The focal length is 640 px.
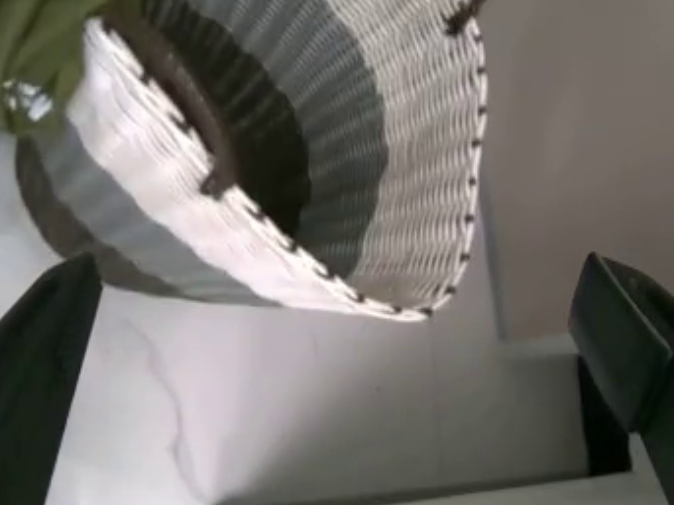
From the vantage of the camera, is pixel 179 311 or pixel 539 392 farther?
pixel 539 392

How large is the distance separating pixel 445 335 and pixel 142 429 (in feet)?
1.819

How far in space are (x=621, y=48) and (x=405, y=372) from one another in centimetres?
61.3

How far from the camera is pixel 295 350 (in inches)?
37.50

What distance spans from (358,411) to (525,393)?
383 mm

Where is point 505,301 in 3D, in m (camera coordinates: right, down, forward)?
(0.303, 0.090, 1.164)

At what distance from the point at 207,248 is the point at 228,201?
112 mm

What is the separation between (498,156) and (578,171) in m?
0.158

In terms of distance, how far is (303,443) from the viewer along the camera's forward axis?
0.937 m

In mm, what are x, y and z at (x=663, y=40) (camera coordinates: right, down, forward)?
(479, -312, 982)

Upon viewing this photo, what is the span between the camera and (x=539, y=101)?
44.53 inches

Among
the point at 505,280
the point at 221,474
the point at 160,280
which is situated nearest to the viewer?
the point at 160,280

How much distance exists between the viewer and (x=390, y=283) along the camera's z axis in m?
0.608

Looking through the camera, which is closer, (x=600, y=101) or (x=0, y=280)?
(x=0, y=280)

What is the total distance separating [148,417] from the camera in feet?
2.659

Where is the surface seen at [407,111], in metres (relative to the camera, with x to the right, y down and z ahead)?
(0.072, -0.146, 0.672)

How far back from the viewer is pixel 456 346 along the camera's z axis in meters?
1.134

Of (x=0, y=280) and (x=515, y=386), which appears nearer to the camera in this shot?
(x=0, y=280)

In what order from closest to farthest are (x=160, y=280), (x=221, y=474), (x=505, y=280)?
(x=160, y=280) → (x=221, y=474) → (x=505, y=280)

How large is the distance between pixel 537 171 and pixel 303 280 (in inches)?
30.24

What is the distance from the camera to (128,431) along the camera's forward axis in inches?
31.27

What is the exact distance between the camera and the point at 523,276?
114.3cm

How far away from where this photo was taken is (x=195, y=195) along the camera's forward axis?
1.454ft
